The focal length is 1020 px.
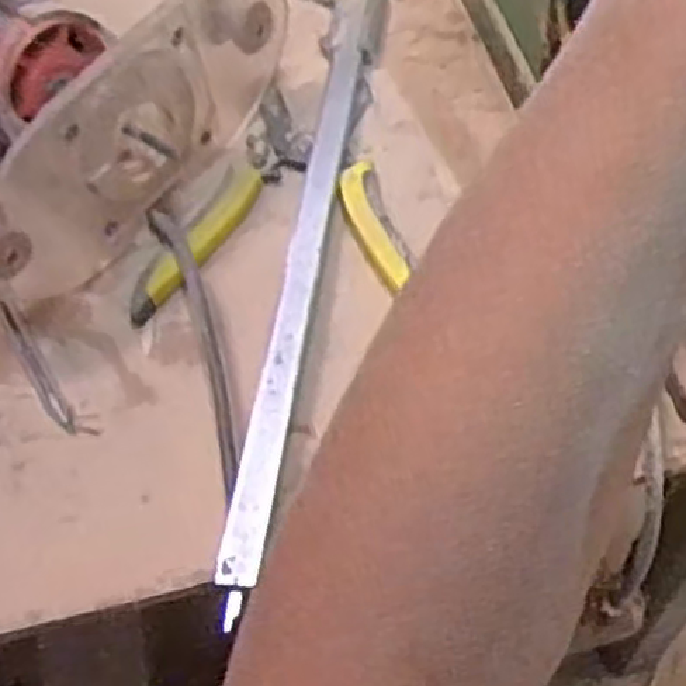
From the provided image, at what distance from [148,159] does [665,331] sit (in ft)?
1.14

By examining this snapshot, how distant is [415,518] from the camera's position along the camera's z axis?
8.20 inches

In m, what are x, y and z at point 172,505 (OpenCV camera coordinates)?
(-0.075, 0.072, 0.448)

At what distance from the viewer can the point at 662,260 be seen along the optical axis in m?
0.21

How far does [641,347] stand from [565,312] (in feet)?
0.08

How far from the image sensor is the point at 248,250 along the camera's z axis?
510 millimetres

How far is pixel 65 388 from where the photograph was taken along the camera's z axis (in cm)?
48.1

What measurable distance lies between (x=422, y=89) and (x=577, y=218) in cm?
37.0

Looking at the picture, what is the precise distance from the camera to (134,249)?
0.52 m

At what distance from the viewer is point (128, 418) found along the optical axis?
1.549ft

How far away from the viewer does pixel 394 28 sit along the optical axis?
0.58 meters

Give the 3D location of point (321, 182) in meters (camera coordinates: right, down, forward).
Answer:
(-0.010, -0.077, 0.521)

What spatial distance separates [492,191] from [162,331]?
0.30 metres

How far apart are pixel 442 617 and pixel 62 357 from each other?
31.9 cm

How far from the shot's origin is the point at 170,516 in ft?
1.46

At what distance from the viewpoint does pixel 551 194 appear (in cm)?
20.7

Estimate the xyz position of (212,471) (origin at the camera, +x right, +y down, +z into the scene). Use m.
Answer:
(-0.056, 0.057, 0.446)
